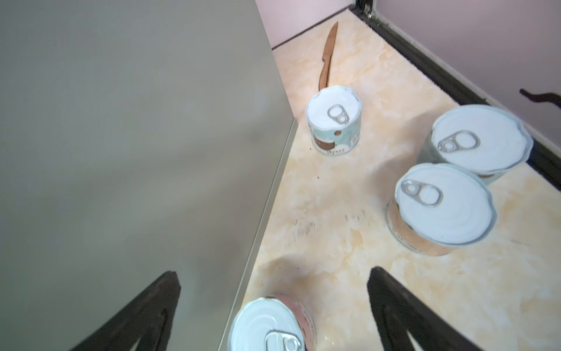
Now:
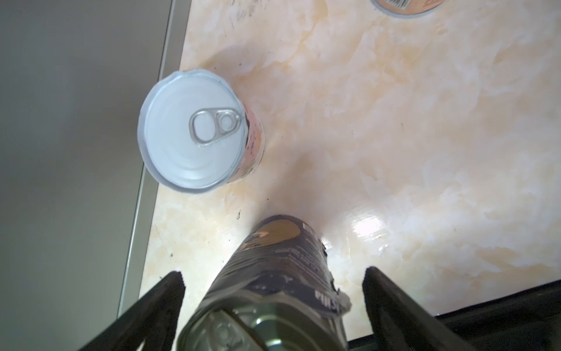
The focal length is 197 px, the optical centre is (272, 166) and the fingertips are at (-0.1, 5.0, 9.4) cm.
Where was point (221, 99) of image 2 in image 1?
[288, 325]
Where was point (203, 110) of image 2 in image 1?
[274, 331]
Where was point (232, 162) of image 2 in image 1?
out of view
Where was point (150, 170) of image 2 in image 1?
out of view
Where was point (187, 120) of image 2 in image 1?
[262, 337]
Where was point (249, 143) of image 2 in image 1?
out of view
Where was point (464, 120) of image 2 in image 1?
out of view
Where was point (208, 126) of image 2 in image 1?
[277, 346]
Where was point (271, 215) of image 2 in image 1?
out of view
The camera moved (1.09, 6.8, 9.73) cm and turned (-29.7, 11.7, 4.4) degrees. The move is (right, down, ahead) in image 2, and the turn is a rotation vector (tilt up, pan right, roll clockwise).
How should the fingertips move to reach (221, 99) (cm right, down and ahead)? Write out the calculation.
In image 1: (288, 325)
Lens distortion: small, but non-square pixels can throw off triangulation
Depth by eye ≈ 12.4 cm
Right of the camera ≈ -3.2 cm
Down from the camera ≈ -3.9 cm
From the fingertips = (right, down, depth) − fingertips = (-3.2, -3.9, 12.4) − (-0.1, 5.0, 9.4) = (-3.1, -8.9, 3.0) cm
Would the fingertips close on that exact spot? no
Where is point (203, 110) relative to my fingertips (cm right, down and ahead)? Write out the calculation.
In image 1: (274, 331)
Lens distortion: small, but non-square pixels can throw off triangulation
Depth by eye ≈ 12.5 cm
Right of the camera ≈ -4.4 cm
Down from the camera ≈ -3.3 cm
From the fingertips = (right, down, depth) − fingertips = (-4.4, -3.3, 12.5) − (-0.1, 5.0, 9.4) = (-4.3, -8.3, 3.1) cm
Would the fingertips close on that exact spot? no
